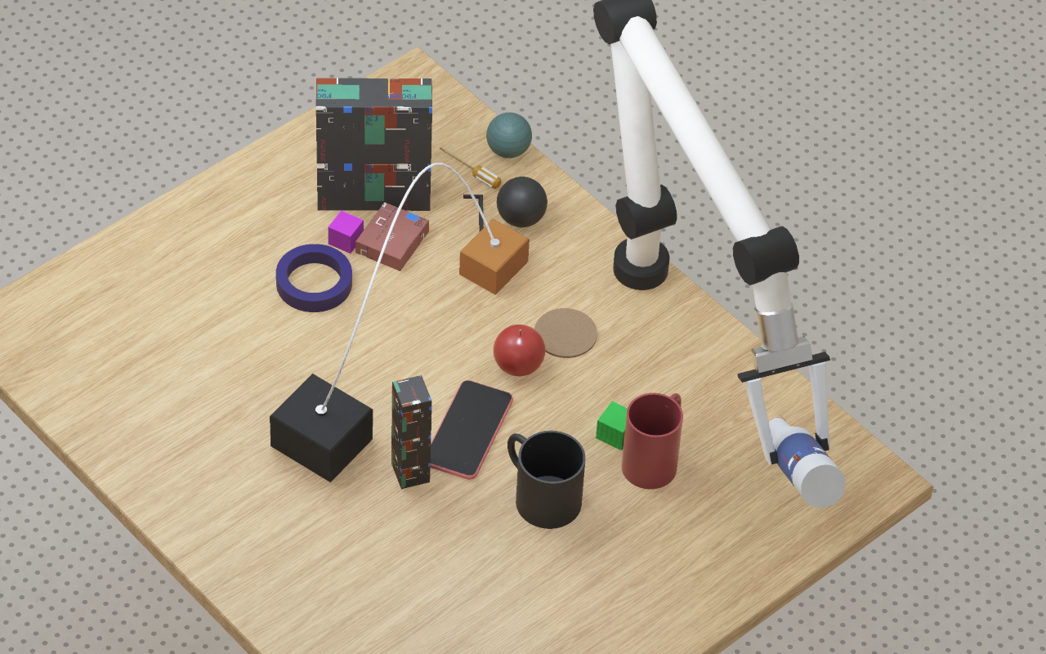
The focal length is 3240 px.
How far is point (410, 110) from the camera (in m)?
4.486
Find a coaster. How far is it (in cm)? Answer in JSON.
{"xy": [566, 332], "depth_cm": 450.2}
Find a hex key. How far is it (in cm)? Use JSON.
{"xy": [480, 206], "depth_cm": 464.7}
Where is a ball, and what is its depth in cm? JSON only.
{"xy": [521, 202], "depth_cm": 457.7}
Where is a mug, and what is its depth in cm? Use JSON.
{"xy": [652, 440], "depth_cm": 425.4}
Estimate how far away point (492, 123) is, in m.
4.687
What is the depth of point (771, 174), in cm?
574.6
